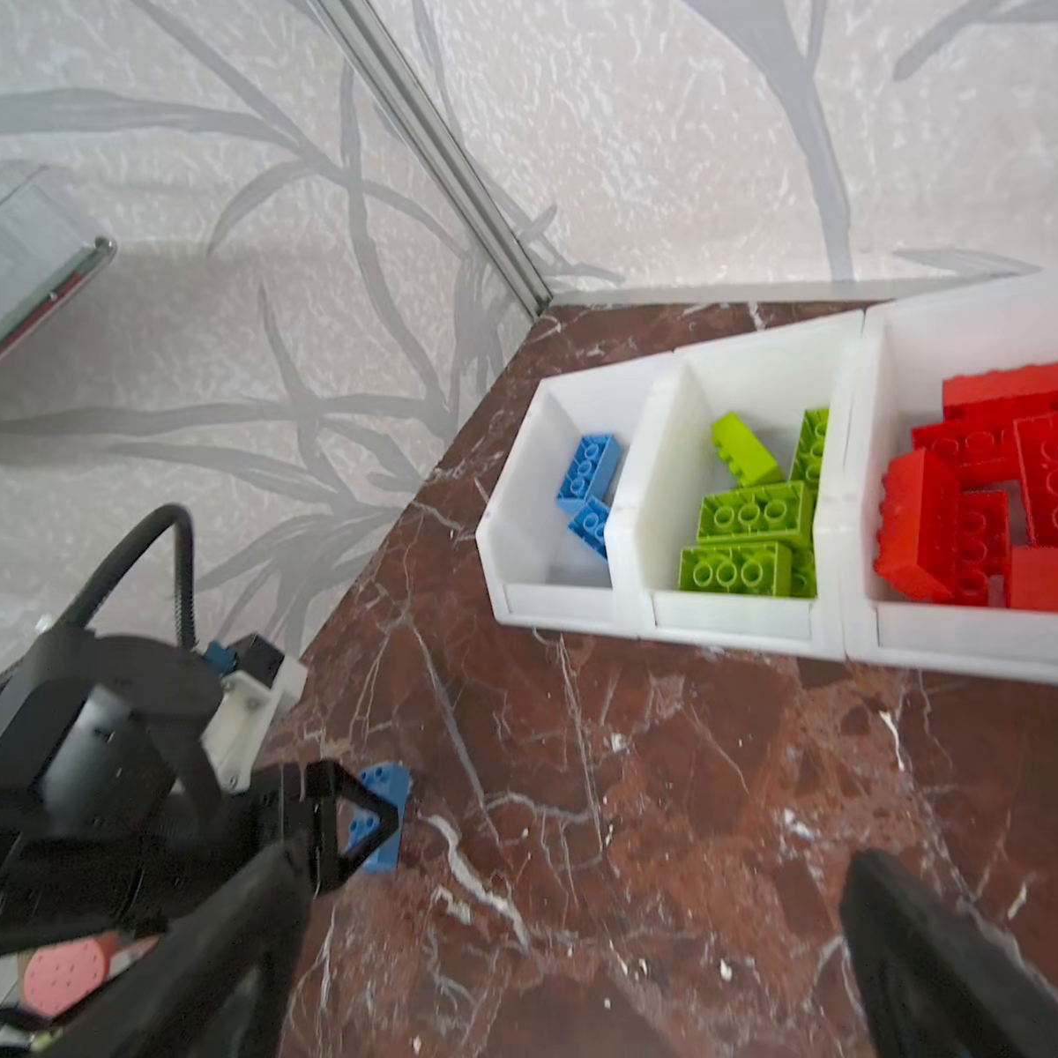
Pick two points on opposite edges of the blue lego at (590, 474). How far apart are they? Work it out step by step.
Real span ≈ 7.6 cm
Edges: (573, 517), (607, 434)
Apparent span = √((607 - 573)² + (517 - 434)²) = 90 px
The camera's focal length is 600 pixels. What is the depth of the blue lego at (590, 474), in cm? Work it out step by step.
Distance from the camera = focal length · real span / apparent span = 600 · 7.6 / 90 = 50.7 cm
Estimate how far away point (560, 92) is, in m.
0.52
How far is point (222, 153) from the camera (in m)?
0.54
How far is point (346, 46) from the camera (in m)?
0.58
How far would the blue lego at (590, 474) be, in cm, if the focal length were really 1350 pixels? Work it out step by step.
Distance from the camera = focal length · real span / apparent span = 1350 · 7.6 / 90 = 114.0 cm
